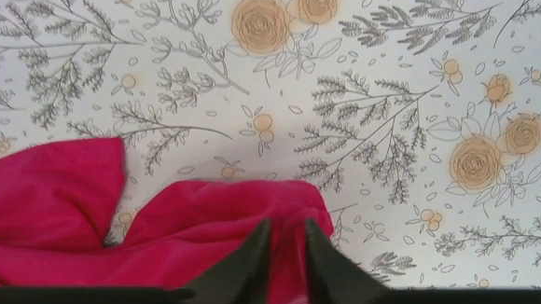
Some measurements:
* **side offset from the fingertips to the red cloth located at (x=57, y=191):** Left by 5.8 in.
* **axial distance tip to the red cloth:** 2.4 in.
